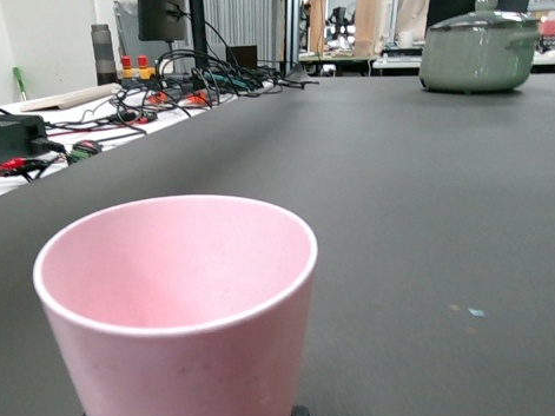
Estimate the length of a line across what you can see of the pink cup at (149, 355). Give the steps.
Actual size ≈ 5.7 cm
Edges: (57, 342), (297, 376)
Apparent size = √((297 − 57)² + (376 − 342)²) = 242 px
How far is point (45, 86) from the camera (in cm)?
266.0
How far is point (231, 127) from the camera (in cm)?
77.3
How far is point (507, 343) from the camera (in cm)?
21.6
